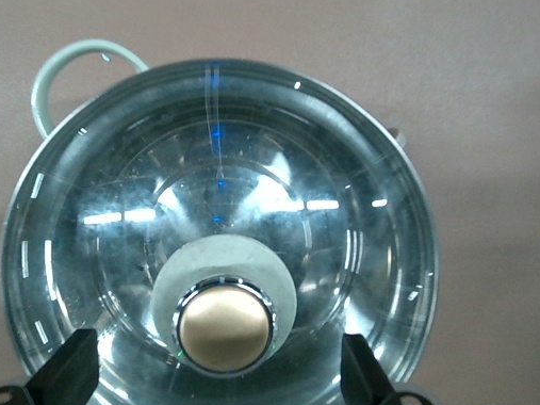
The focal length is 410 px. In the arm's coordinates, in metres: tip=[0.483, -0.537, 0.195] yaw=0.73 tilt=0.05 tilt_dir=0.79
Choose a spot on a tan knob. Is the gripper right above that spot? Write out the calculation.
Tan knob: at (225, 322)
Where the gripper would land: (220, 347)
Error right in the picture ~ 0.002 m
Error up in the picture ~ 0.010 m
Picture right, in the arm's axes = (cos(yaw), sin(yaw)) = (cos(0.73), sin(0.73)) = (0.745, 0.667)
Picture up, in the arm's axes = (-sin(yaw), cos(yaw)) = (-0.667, 0.745)
Move = error right * picture right + error up * picture up = 0.002 * (0.745, 0.667) + 0.010 * (-0.667, 0.745) = (-0.005, 0.009) m
New position = tip + move = (0.483, -0.537) + (-0.005, 0.009) = (0.478, -0.528) m
Length of the move = sqrt((-0.005)**2 + 0.009**2) = 0.010 m
Lined up (within 0.02 m)? 0.010 < 0.02, so yes
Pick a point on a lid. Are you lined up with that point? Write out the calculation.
Lid: at (296, 205)
Where the gripper would land: (220, 347)
Error right in the picture ~ 0.044 m
Error up in the picture ~ 0.051 m
Picture right, in the arm's axes = (cos(yaw), sin(yaw)) = (cos(0.73), sin(0.73)) = (0.745, 0.667)
Picture up, in the arm's axes = (-sin(yaw), cos(yaw)) = (-0.667, 0.745)
Move = error right * picture right + error up * picture up = 0.044 * (0.745, 0.667) + 0.051 * (-0.667, 0.745) = (-0.001, 0.067) m
New position = tip + move = (0.483, -0.537) + (-0.001, 0.067) = (0.482, -0.470) m
Length of the move = sqrt((-0.001)**2 + 0.067**2) = 0.067 m
Lined up (within 0.02 m)? 0.067 >= 0.02, so no
